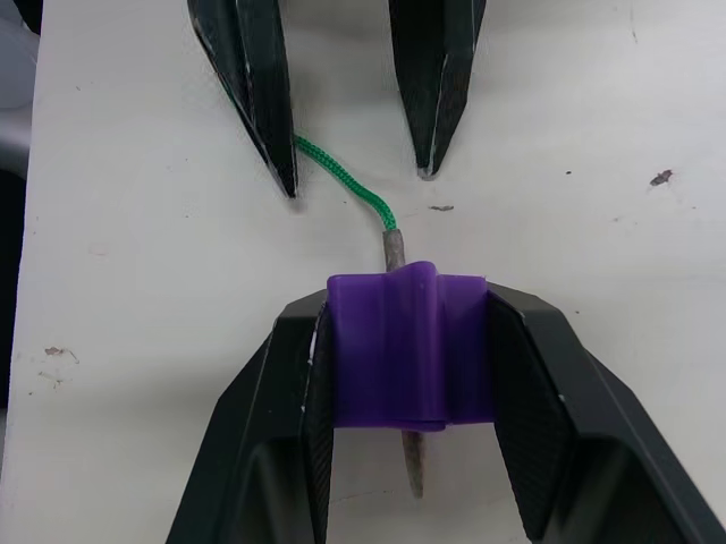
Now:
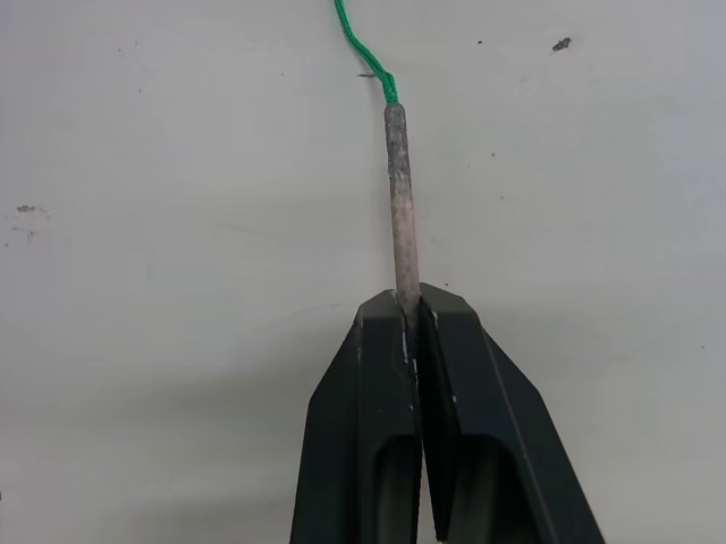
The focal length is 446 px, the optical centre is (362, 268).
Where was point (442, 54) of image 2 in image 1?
[526, 186]
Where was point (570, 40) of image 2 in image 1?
[670, 173]
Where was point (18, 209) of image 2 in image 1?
[46, 351]
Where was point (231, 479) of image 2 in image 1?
out of view
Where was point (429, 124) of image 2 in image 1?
[507, 273]
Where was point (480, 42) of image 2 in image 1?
[569, 173]
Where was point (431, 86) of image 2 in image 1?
[512, 226]
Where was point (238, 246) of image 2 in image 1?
hidden
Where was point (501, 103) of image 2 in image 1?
[590, 249]
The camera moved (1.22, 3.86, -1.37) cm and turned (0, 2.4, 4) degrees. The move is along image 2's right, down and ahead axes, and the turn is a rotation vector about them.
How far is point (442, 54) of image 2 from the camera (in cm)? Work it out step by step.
Same point in image 1: (526, 186)
Lens distortion: small
With the camera's turn undone = (526, 186) rotated by (0, -2.4, -4) degrees = (499, 177)
Disparity in y = 177 - 54 = 123 px
Pixels from centre = 177 - 268 = -91 px
Depth = (focal length * move down - pixels from centre * move ahead) / disparity = (446 * 3.86 - (-91) * (-1.37)) / 123 = (1721.56 - 124.67) / 123 = 1596.89 / 123 = 13.0 cm
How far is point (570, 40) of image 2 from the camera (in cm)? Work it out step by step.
Same point in image 1: (670, 173)
Lens distortion: small
With the camera's turn undone = (670, 173) rotated by (0, -2.4, -4) degrees = (636, 156)
Disparity in y = 156 - 40 = 116 px
Pixels from centre = 156 - 268 = -112 px
Depth = (focal length * move down - pixels from centre * move ahead) / disparity = (446 * 3.86 - (-112) * (-1.37)) / 116 = (1721.56 - 153.44) / 116 = 1568.12 / 116 = 13.5 cm
